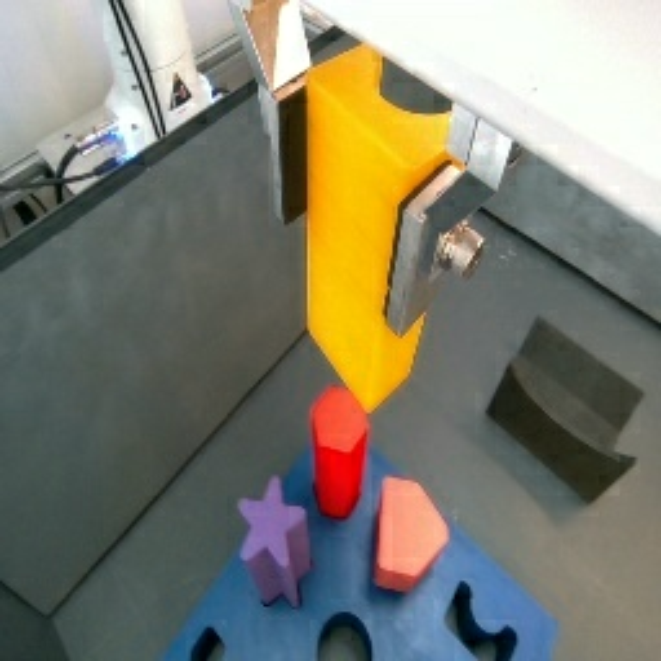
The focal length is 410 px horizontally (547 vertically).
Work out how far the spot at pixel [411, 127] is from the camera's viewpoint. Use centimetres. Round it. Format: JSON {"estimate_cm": 12}
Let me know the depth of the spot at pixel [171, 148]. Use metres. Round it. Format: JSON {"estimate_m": 0.42}
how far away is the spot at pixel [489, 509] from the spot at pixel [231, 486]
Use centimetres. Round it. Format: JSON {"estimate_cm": 26}
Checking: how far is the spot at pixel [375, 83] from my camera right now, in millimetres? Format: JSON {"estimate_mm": 127}
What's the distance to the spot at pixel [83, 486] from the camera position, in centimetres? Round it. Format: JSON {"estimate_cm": 37}
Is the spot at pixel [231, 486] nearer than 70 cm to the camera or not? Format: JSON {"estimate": true}
